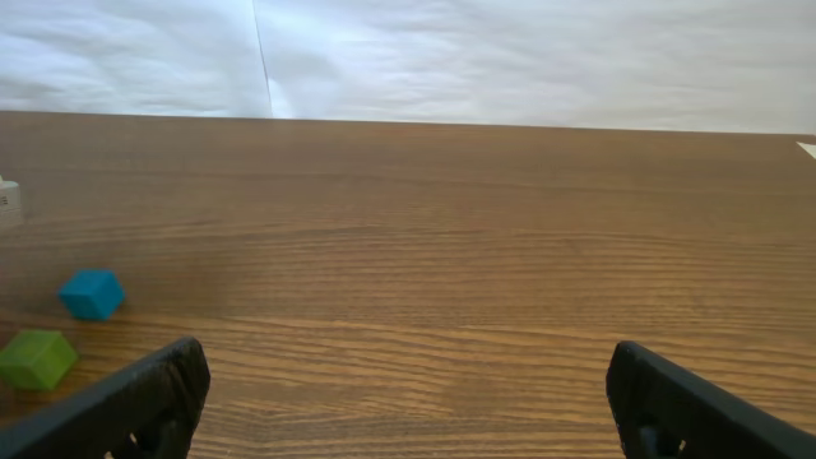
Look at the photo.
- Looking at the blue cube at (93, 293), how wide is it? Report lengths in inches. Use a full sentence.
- The blue cube at (93, 293) is approximately 1.7 in in width.
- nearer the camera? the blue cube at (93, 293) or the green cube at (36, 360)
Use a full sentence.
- For the blue cube at (93, 293) versus the green cube at (36, 360), closer to the camera is the green cube.
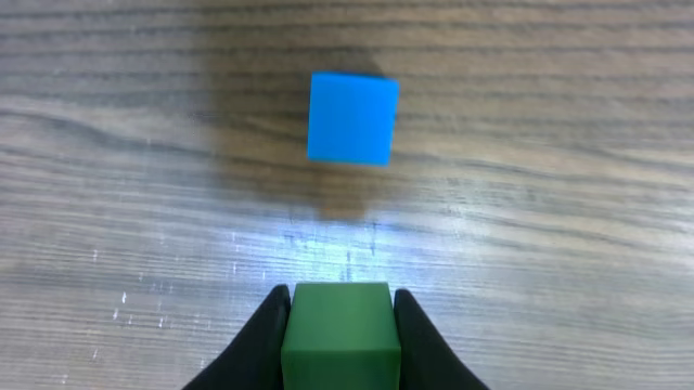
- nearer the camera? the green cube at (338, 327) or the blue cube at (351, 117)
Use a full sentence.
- For the green cube at (338, 327) versus the blue cube at (351, 117), closer to the camera is the green cube.
